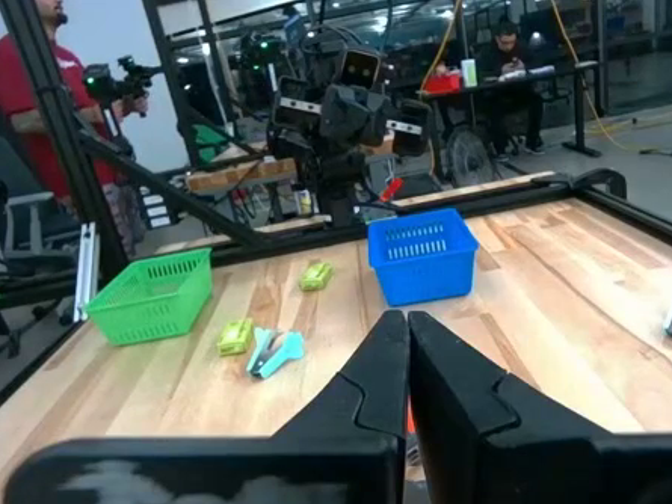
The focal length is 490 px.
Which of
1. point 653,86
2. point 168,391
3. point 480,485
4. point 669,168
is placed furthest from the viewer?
point 653,86

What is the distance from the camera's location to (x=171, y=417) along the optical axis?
0.427m

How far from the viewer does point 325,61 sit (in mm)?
608

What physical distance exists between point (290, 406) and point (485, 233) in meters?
0.404

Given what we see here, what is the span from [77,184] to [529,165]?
3.728 meters

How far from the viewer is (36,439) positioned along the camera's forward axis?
0.435 m

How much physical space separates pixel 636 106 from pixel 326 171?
455.9 centimetres

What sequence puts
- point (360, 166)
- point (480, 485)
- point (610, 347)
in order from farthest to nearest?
point (360, 166), point (610, 347), point (480, 485)

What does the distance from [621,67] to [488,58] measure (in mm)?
1330

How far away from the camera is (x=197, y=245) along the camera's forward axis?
0.845 metres

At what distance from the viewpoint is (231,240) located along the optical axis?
0.809m

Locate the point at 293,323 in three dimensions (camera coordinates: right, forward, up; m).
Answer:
(-0.045, 0.544, -0.079)

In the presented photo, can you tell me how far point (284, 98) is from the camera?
0.571 m

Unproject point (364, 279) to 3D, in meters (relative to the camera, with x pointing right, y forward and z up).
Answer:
(0.037, 0.617, -0.035)

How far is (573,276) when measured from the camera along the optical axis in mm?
510

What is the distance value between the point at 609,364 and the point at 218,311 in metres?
0.436

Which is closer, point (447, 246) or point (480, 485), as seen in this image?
point (480, 485)

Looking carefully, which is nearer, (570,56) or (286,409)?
(286,409)

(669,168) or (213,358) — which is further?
(669,168)

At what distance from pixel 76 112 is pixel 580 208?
0.733 meters

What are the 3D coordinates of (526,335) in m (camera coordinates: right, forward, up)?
(0.170, 0.426, -0.075)

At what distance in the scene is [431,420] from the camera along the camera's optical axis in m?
0.082

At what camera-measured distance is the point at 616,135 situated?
4.356 m
